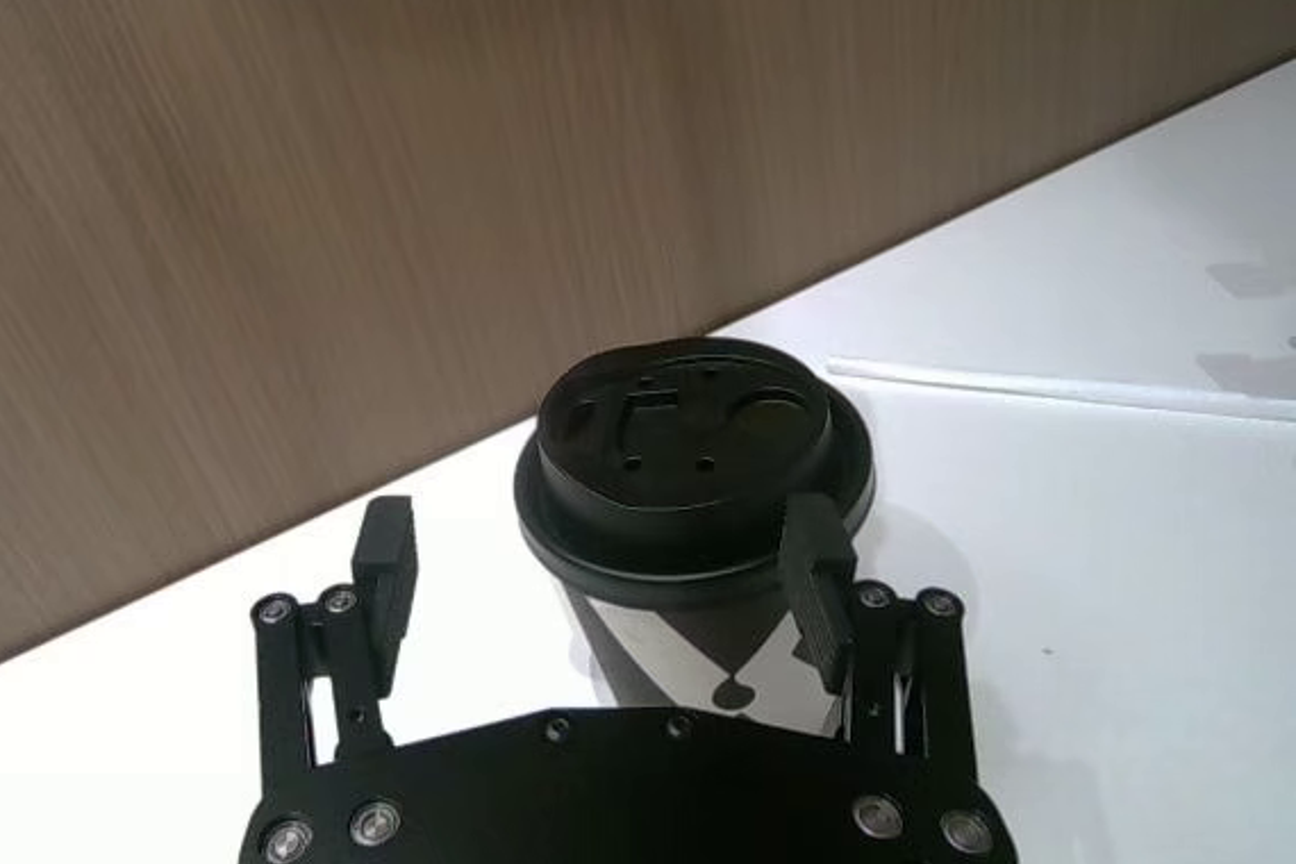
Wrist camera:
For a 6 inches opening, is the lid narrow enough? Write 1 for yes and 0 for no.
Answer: 1
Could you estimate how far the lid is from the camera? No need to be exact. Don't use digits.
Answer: eight inches
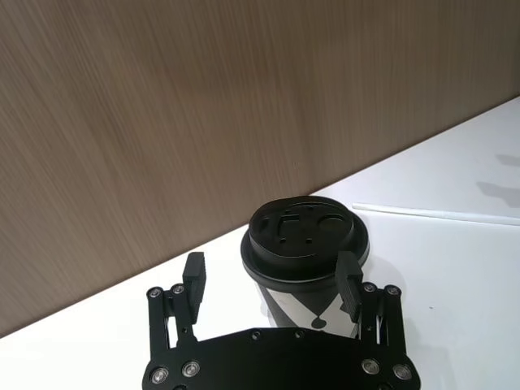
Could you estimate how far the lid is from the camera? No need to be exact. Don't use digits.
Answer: eight inches
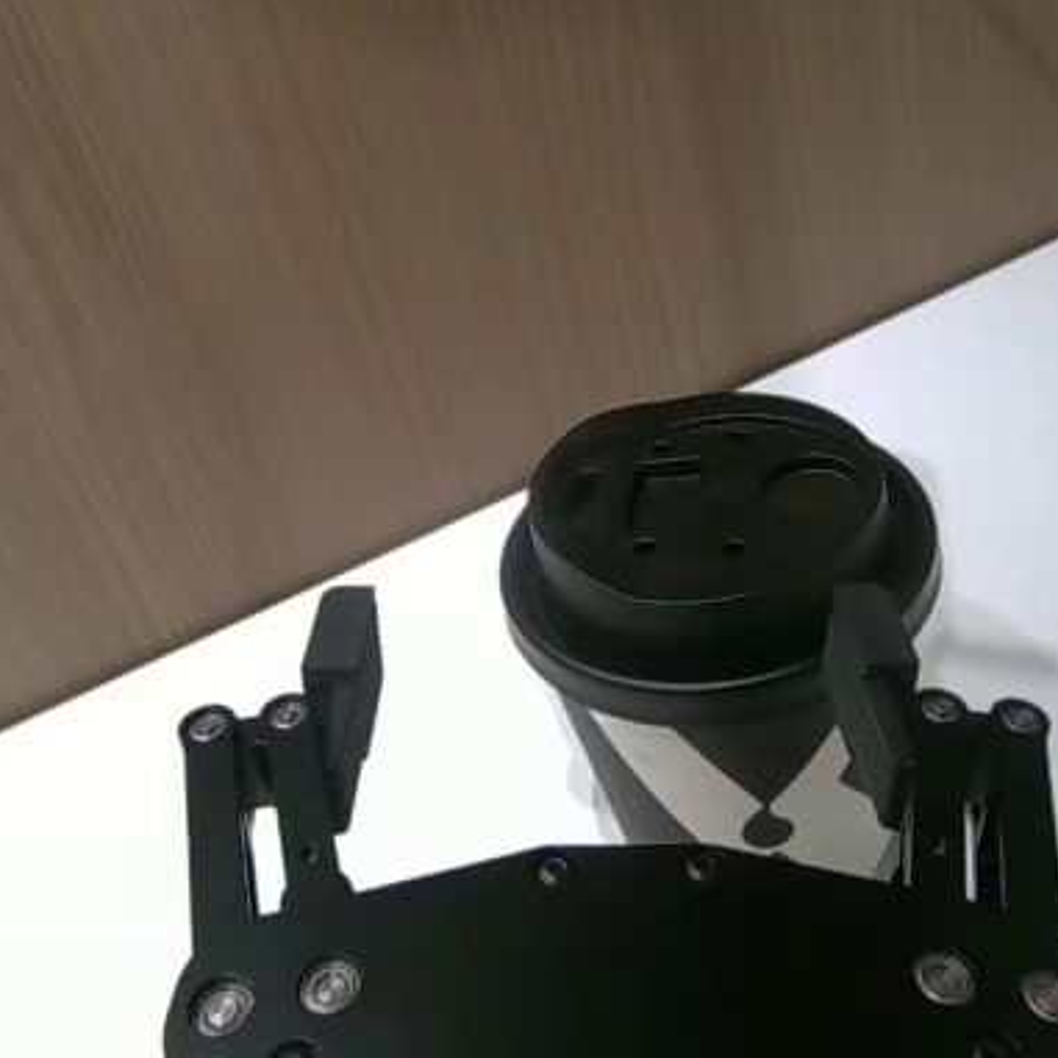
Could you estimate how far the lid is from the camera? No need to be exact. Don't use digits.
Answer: seven inches
